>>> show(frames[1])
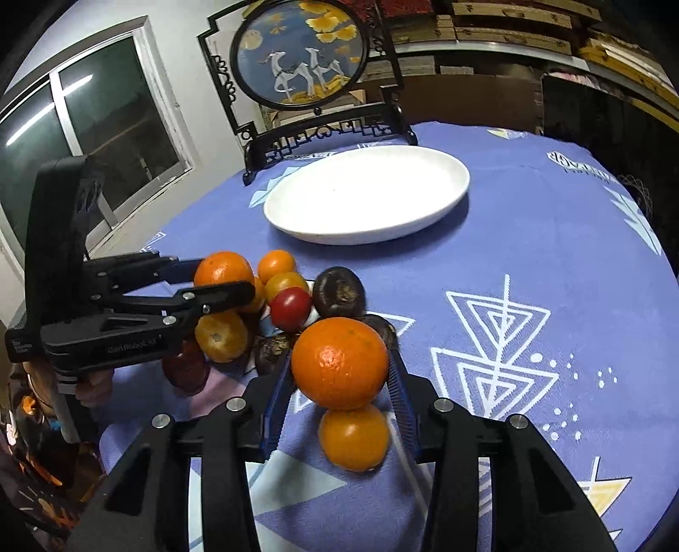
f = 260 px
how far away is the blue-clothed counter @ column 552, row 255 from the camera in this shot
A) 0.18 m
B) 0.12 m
A
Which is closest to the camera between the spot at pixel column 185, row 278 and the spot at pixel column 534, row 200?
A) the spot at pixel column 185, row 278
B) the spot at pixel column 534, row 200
A
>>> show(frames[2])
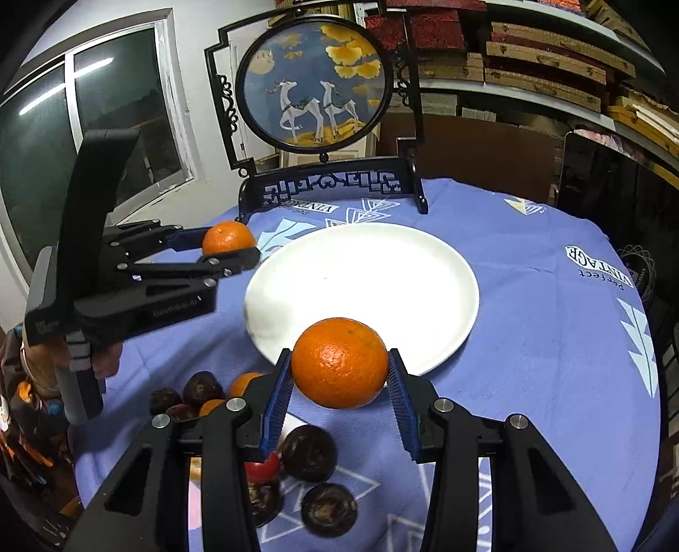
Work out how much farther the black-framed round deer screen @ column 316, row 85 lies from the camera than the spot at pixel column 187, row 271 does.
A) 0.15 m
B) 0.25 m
B
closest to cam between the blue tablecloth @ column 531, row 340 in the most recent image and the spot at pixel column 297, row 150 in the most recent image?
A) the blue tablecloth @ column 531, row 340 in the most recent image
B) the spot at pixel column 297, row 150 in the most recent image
A
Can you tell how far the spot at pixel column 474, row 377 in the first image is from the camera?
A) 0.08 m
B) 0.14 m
B
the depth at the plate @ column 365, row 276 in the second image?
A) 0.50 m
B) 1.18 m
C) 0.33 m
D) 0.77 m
C
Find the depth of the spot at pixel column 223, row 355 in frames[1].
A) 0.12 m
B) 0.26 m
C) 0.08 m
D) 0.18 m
D
